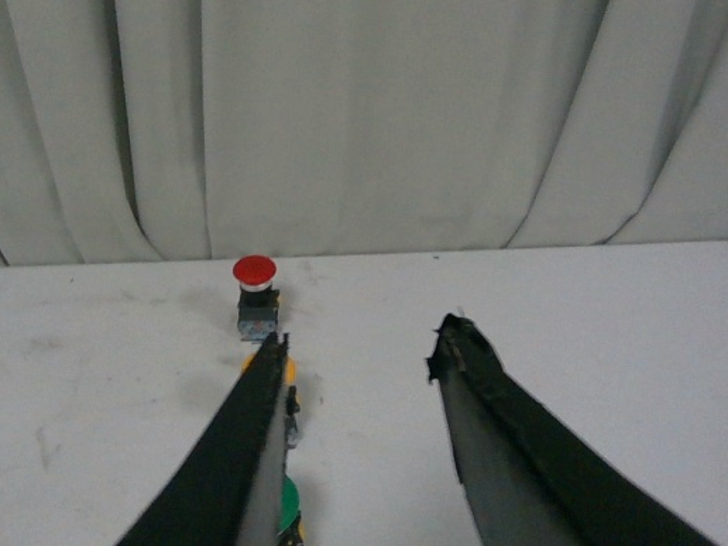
**Confirm or deny: the red-capped button is wider than 2 cm. Answer yes or no.**
yes

**Guess how far the red-capped button is from the lens. Give it in cm.**
47.9

